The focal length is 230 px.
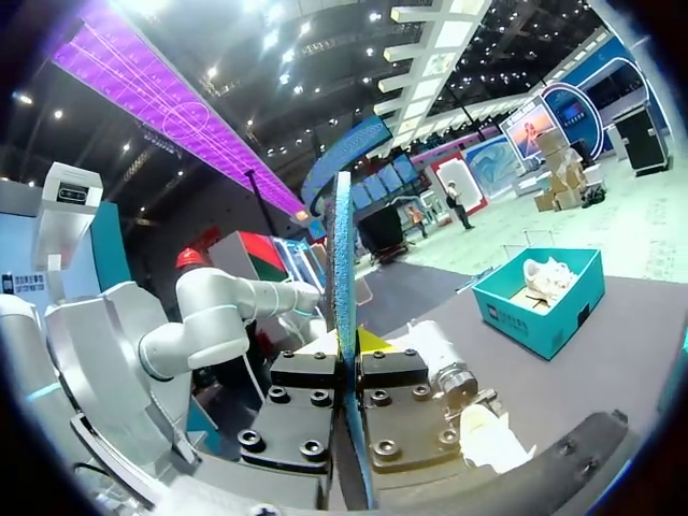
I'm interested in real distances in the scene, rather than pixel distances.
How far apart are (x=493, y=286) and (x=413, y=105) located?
8.19m

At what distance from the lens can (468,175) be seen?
6811mm

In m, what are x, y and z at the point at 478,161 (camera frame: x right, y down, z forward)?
(4.444, -2.919, 6.491)

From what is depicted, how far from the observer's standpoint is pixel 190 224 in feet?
19.76

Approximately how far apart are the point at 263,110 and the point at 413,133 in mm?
5244

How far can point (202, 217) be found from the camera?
6283 millimetres

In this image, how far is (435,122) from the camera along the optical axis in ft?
23.30

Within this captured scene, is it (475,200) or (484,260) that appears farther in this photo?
(475,200)

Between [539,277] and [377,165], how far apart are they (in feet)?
26.16

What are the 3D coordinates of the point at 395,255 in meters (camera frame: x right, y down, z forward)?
(1.554, 0.274, 7.578)

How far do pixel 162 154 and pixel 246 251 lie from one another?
3.75m

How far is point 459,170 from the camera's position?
22.650 ft

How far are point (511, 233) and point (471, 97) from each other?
6.19 metres

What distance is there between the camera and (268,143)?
657.8 centimetres

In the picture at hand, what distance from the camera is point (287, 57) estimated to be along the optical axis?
4.01 meters

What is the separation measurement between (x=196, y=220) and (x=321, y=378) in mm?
7865

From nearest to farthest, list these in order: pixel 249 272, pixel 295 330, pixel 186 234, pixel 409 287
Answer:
1. pixel 295 330
2. pixel 409 287
3. pixel 249 272
4. pixel 186 234

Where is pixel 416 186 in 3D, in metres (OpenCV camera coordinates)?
(2.474, -2.220, 7.887)

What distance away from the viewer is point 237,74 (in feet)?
12.66

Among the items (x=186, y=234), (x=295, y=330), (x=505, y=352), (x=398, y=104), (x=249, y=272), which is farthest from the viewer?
(x=398, y=104)

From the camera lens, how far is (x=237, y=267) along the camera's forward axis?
492.9 cm

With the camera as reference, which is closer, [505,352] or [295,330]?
[505,352]

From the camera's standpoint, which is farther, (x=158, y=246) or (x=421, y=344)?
(x=158, y=246)
